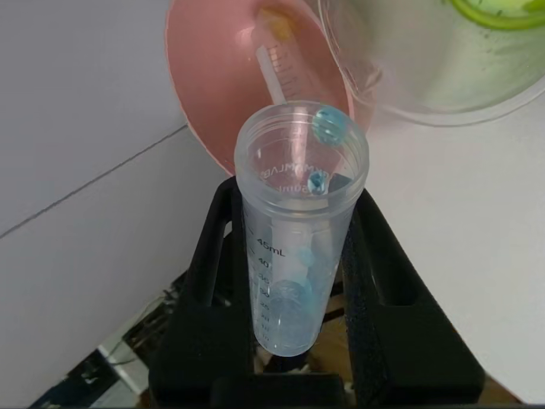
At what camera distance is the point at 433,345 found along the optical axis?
2.75 inches

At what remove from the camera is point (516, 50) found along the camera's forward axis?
0.199 m

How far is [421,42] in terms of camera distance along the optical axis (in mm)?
228

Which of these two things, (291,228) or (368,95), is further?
(368,95)

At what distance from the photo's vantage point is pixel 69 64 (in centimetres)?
27.4

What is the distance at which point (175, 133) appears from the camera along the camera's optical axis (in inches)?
17.38

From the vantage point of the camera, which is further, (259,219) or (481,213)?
(481,213)

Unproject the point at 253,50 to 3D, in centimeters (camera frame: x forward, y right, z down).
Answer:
(27.6, -1.4, -11.2)

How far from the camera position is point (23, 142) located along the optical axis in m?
0.284

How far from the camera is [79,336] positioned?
558 millimetres

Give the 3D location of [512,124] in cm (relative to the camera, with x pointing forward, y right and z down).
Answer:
(22.1, 13.7, -4.6)

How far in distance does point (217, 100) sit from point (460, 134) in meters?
0.171

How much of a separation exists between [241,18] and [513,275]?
0.261 meters

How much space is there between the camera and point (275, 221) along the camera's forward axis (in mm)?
101

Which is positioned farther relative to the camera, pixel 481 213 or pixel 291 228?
pixel 481 213

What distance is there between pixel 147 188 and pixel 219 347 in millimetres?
423

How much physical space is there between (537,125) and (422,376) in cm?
20.4

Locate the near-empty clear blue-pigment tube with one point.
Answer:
(299, 228)
